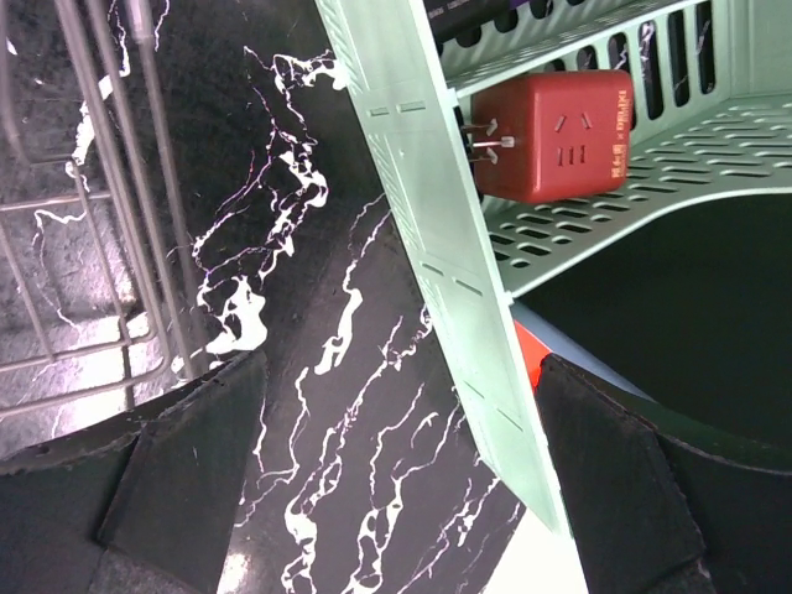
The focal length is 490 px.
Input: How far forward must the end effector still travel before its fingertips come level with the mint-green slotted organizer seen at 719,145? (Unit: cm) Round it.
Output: 15 cm.
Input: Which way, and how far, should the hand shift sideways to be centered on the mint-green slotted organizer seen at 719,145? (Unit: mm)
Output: Right by 177 mm.
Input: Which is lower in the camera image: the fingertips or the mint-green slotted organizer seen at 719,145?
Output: The fingertips.
